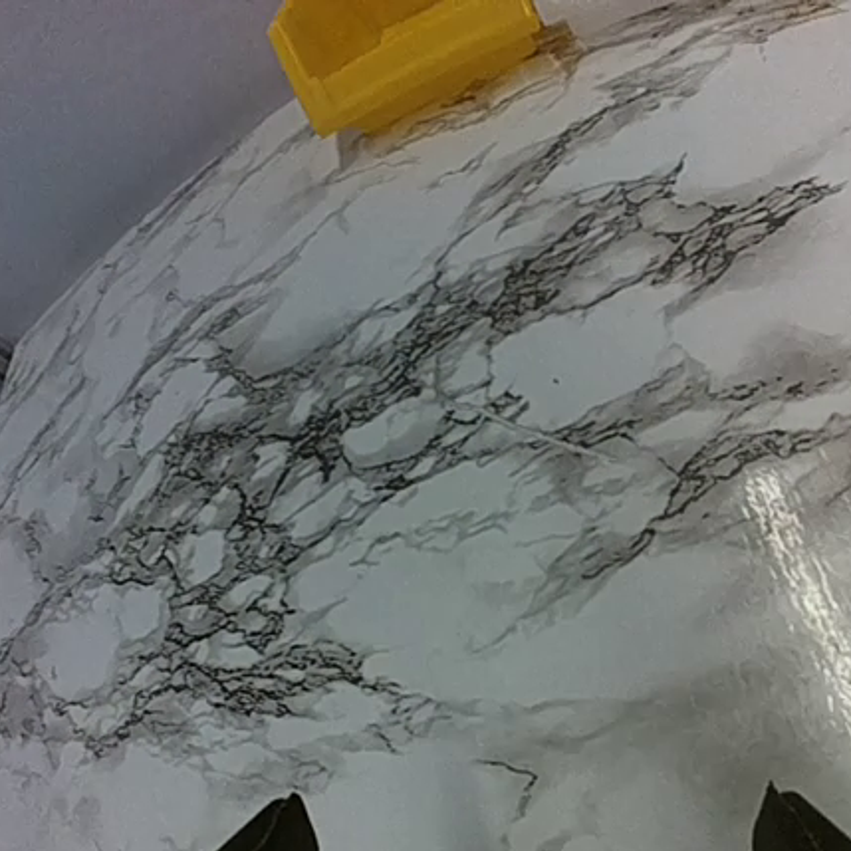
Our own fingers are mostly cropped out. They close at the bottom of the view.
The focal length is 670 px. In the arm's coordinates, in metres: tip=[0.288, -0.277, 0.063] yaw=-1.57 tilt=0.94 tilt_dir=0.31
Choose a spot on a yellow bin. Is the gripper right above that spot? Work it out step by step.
Yellow bin: at (364, 60)
Going straight down, the gripper lands at: (628, 819)
Error right in the image ~ -0.087 m
Error up in the image ~ 0.305 m
Image right, in the arm's axes = (cos(yaw), sin(yaw)) = (cos(-1.57), sin(-1.57)) = (0.001, -1.000)
Image up, in the arm's axes = (-sin(yaw), cos(yaw)) = (1.000, 0.001)
Move = error right * image right + error up * image up = -0.087 * (0.001, -1.000) + 0.305 * (1.000, 0.001) = (0.305, 0.087) m
New position = tip + move = (0.288, -0.277) + (0.305, 0.087) = (0.593, -0.190) m
Distance to move = sqrt(0.305**2 + 0.087**2) = 0.317 m
Lined up (within 0.02 m)? 0.317 >= 0.02, so no
